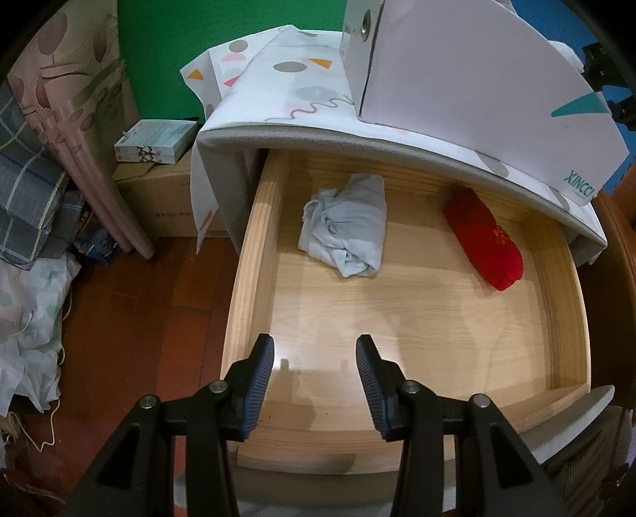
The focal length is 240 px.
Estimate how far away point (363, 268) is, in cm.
22.9
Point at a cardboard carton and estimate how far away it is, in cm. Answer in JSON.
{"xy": [158, 198], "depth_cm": 45.5}
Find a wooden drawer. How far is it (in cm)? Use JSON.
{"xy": [247, 278], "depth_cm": 15.5}
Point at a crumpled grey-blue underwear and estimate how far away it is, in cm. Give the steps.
Location: (346, 226)
Edges: (302, 219), (385, 229)
Span in the image = √((385 − 302)² + (229 − 219)²) = 84 px
True span ≈ 8.0 cm
Depth = focal length × true span ÷ span in the image = 240 × 8.0 ÷ 84 = 22.9 cm
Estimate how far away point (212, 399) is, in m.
0.068
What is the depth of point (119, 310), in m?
0.512
